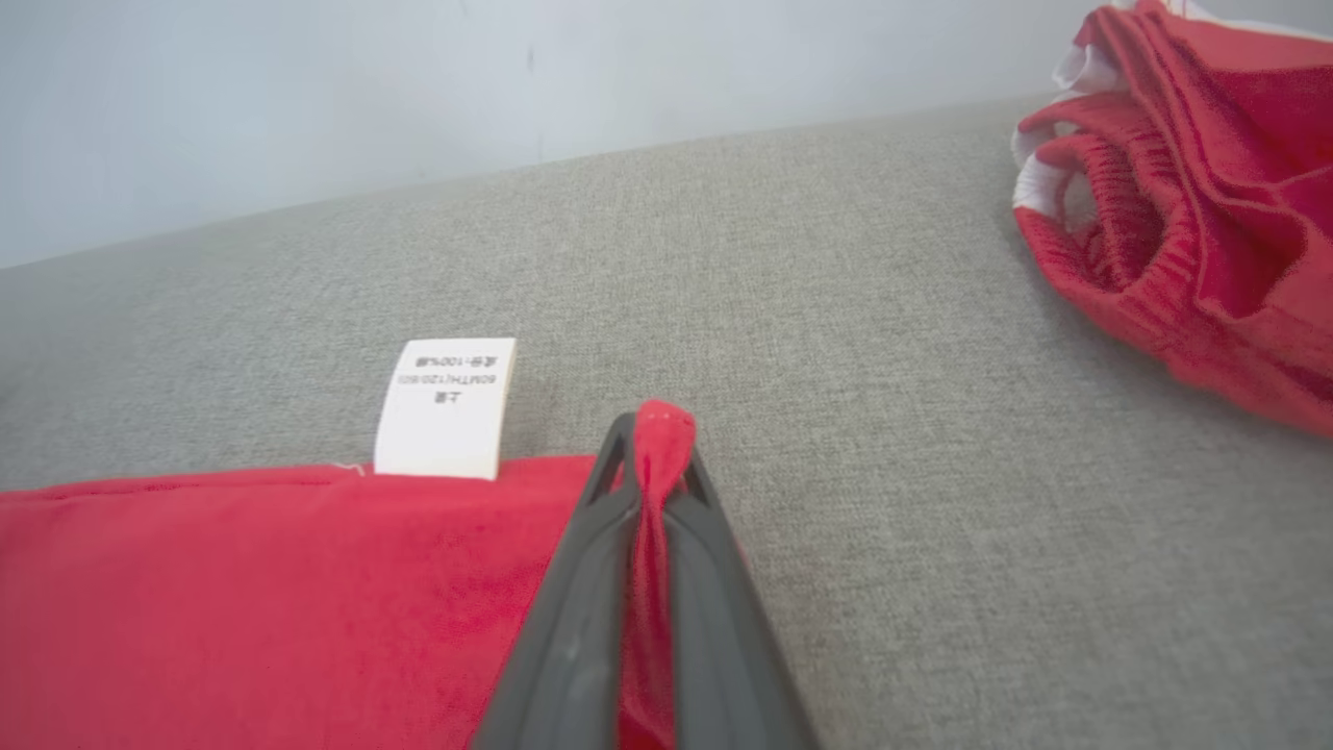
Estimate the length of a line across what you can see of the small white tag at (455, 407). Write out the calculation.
Real size ≈ 2.4 cm
Opposite edges: (385, 399), (503, 413)
Apparent size = sqrt((503 - 385)^2 + (413 - 399)^2) = 119 px
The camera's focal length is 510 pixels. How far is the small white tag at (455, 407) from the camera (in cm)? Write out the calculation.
Depth = focal length * real size / apparent size = 510 * 2.4 / 119 = 10.3 cm
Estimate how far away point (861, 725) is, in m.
0.081
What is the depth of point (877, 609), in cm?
9.1
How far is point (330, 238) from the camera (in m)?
0.178
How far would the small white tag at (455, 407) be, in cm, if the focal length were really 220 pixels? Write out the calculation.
Depth = focal length * real size / apparent size = 220 * 2.4 / 119 = 4.4 cm
